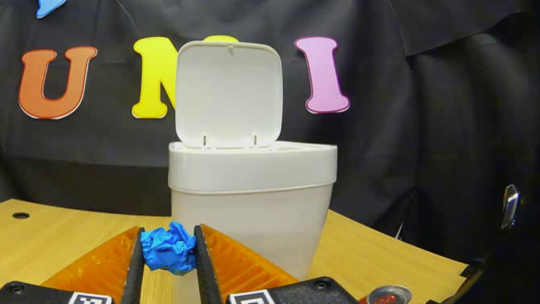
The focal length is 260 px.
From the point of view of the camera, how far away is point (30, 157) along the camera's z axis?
0.536 meters

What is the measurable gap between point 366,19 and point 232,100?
75.7 centimetres

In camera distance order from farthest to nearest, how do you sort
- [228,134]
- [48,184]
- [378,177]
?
[378,177]
[48,184]
[228,134]

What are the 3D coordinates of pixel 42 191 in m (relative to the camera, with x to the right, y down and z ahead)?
(-0.695, 0.180, 0.569)

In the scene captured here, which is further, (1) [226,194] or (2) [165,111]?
(2) [165,111]

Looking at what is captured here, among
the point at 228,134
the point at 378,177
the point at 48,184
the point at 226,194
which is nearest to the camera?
the point at 226,194

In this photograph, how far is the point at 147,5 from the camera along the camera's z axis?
2.171 ft

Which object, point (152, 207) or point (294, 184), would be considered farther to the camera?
point (152, 207)

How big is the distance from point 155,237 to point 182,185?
0.118 metres

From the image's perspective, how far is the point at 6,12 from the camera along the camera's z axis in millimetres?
411

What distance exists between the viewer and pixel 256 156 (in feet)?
0.825

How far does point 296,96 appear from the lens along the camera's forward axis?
2.726 feet

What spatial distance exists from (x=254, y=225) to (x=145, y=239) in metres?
0.155

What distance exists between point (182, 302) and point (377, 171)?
2.574 feet

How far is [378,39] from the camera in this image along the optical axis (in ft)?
2.669

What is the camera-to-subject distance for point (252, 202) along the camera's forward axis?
260 millimetres

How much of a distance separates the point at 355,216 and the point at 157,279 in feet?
2.380

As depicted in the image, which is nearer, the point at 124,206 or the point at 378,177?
the point at 124,206

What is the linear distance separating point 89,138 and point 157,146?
0.215 metres

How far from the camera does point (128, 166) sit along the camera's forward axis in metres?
0.652

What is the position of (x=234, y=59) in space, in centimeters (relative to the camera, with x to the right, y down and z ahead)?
(-5.2, -17.1, 39.6)

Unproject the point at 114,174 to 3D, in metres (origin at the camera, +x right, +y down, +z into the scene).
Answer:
(-0.440, 0.085, 0.641)

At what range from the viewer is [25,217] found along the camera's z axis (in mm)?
443
